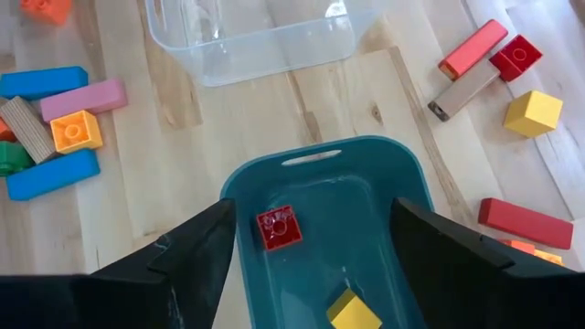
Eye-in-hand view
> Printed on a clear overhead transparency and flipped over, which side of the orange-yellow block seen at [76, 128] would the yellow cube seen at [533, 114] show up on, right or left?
left
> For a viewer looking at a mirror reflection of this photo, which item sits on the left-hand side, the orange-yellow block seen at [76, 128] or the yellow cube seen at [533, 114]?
the yellow cube
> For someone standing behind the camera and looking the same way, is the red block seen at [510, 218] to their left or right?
right
